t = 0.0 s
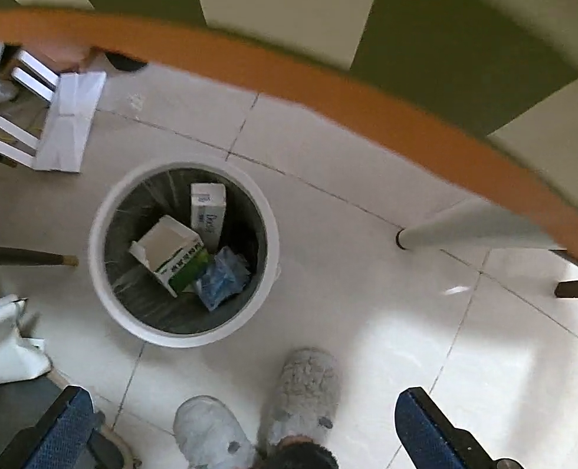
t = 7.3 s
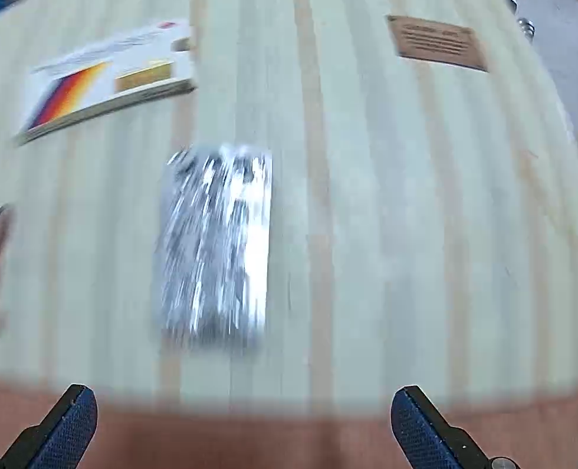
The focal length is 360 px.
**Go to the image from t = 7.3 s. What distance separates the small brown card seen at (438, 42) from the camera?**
Somewhere near 251 mm.

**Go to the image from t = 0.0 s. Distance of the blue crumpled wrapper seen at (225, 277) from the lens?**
The camera is 566 mm from the blue crumpled wrapper seen at (225, 277).

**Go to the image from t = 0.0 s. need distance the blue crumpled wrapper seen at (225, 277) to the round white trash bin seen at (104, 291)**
It's about 196 mm.

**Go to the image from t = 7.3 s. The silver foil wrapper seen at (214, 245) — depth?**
That's 210 mm.

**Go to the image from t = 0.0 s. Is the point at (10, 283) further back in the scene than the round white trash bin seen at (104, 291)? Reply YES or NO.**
YES

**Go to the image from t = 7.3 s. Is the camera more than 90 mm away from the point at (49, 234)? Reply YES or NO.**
YES

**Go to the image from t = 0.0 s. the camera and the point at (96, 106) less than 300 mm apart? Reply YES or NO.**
NO

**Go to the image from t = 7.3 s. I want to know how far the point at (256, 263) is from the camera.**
Maybe 207 mm.

